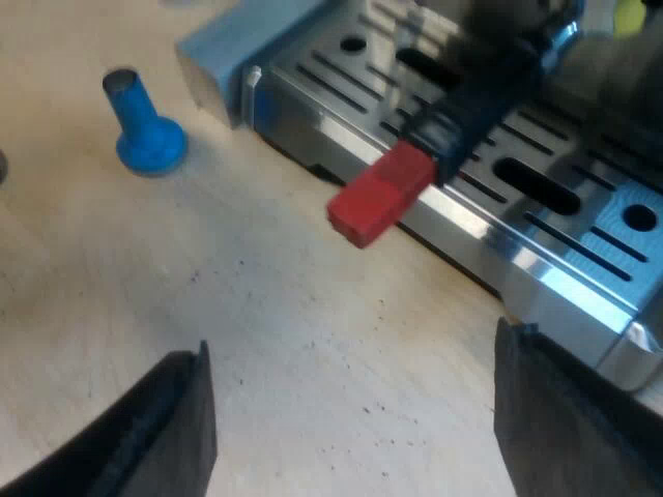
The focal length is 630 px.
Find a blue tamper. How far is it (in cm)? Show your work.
Position in the image: (140, 124)
Endpoints: (102, 84), (172, 171)
Size in the image = sqrt((172 - 102)**2 + (171 - 84)**2) = 112 px
Real size ~ 7.8 cm
Distance from the camera = focal length * real size / size in the image = 630 * 7.8 / 112 = 43.9 cm
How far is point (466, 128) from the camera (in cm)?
28.3
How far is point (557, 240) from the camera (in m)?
0.358
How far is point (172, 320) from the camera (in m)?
0.409
